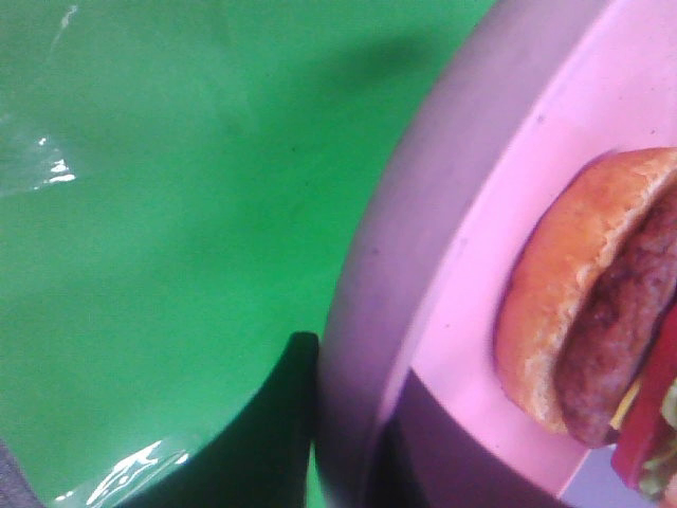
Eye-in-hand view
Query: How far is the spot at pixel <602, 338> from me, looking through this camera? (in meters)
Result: 0.134
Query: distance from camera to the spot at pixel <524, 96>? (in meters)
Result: 0.067
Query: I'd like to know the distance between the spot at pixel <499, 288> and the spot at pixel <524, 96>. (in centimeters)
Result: 9.4
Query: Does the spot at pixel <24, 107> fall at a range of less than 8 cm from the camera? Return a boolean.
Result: False
